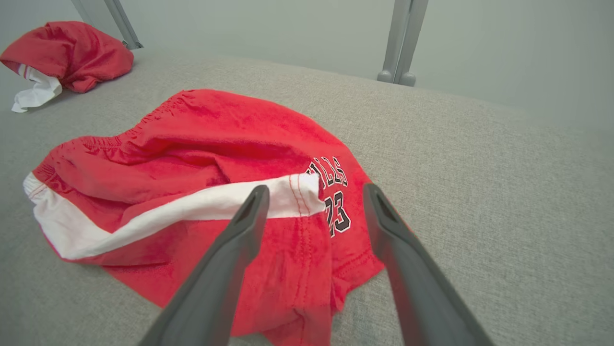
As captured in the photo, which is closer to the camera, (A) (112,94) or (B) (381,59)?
(A) (112,94)

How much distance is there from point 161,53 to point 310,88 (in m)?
0.332

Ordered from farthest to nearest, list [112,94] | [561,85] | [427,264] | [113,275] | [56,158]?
[561,85] → [112,94] → [56,158] → [113,275] → [427,264]

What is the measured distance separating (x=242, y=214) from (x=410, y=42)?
2.062ft

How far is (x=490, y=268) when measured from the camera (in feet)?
0.545

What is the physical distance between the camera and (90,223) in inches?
7.53

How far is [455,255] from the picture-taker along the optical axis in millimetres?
173

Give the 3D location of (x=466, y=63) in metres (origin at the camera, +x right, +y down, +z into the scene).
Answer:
(0.375, -0.254, 0.540)

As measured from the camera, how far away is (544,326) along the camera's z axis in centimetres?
14.2

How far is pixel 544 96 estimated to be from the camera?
52.0cm

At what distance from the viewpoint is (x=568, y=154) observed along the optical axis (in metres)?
0.240

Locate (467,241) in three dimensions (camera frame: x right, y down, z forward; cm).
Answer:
(12.5, 5.4, 17.9)

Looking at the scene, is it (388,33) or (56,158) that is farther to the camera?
(388,33)

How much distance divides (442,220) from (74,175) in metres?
0.309

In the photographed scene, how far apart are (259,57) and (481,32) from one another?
0.576 meters

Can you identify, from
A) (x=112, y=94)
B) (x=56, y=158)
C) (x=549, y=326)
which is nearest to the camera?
(x=549, y=326)

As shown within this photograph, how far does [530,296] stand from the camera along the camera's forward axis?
0.153 meters

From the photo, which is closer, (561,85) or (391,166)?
(391,166)

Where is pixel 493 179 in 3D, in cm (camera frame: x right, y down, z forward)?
(17.6, 0.7, 21.7)

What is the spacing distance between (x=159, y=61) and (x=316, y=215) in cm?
45.7

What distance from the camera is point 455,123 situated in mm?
276

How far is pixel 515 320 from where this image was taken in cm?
14.5

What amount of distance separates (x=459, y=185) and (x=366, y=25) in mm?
509
